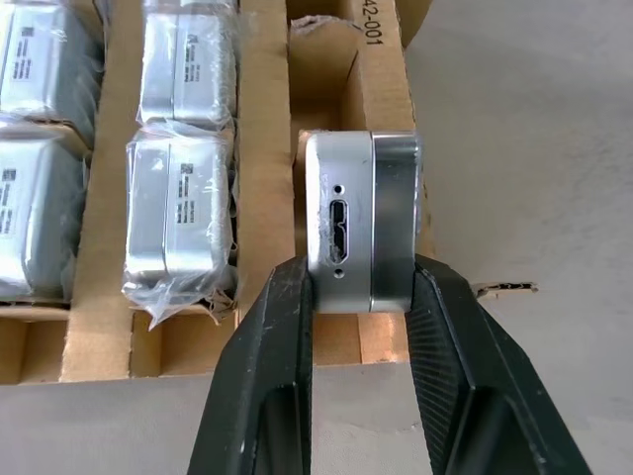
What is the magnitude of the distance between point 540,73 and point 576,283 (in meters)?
0.113

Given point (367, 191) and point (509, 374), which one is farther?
point (367, 191)

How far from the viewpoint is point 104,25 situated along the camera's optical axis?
0.443 ft

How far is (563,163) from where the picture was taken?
0.608ft

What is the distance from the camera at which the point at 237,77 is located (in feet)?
0.430

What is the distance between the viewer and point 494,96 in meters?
0.193

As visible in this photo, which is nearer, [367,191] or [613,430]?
[367,191]

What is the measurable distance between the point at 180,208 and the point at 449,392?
0.077 meters

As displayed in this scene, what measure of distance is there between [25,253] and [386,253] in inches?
3.53

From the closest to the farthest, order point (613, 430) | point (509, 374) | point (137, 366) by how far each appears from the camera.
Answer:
point (509, 374) → point (137, 366) → point (613, 430)

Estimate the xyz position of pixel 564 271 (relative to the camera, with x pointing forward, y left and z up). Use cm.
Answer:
(16.5, -10.5, -1.4)

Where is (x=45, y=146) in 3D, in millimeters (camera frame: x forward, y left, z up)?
(106, 75, 26)

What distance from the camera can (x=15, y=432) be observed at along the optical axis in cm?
12.2

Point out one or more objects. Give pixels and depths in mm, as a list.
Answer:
- cardboard partition [381,69]: 140 mm

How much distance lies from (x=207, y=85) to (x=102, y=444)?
4.61 inches

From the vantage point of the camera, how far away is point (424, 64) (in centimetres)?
19.2

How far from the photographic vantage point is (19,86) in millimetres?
111

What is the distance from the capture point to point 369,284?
0.282ft
